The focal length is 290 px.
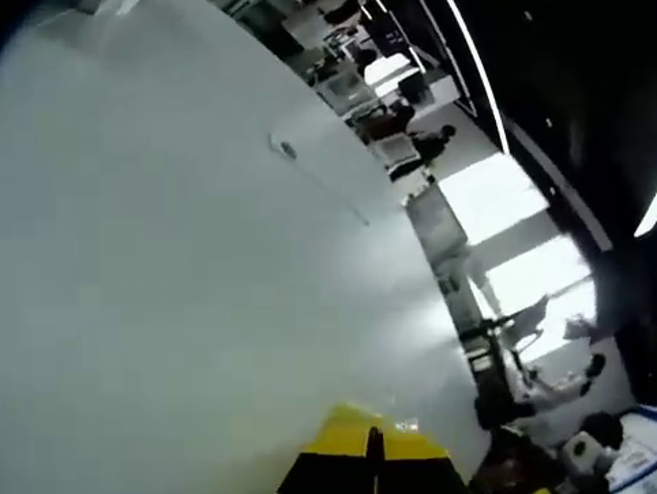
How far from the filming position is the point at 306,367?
24.6 cm

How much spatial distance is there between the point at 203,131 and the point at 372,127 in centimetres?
319.1

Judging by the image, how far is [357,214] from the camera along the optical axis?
1.938 ft

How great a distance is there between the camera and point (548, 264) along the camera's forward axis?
3695 millimetres

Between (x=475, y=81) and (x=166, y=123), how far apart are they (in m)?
5.929

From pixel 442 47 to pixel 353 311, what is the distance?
241.30 inches

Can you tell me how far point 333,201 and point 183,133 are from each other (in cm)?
30.2

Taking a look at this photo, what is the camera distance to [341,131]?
90.5cm

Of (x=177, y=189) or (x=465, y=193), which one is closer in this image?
(x=177, y=189)

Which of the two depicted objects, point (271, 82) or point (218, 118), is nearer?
point (218, 118)

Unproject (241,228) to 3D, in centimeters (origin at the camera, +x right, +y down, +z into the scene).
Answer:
(-8.6, -2.0, 27.9)

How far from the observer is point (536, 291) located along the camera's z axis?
144.45 inches

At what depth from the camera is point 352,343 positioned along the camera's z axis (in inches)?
12.94

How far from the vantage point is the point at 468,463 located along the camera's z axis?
1.278 ft

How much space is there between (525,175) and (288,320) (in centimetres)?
569.6

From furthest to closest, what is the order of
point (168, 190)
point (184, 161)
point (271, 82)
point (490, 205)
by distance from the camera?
1. point (490, 205)
2. point (271, 82)
3. point (184, 161)
4. point (168, 190)

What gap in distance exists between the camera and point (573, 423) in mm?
2319

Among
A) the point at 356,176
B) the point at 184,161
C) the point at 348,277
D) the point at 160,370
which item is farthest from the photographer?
the point at 356,176

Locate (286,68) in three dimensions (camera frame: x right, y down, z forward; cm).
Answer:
(-15.4, -57.1, 79.3)

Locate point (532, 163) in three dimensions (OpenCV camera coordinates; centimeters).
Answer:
(352.0, -167.4, 408.8)

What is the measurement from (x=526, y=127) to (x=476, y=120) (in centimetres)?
184.9

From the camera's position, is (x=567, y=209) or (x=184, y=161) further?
(x=567, y=209)

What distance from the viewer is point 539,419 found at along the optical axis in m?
2.664
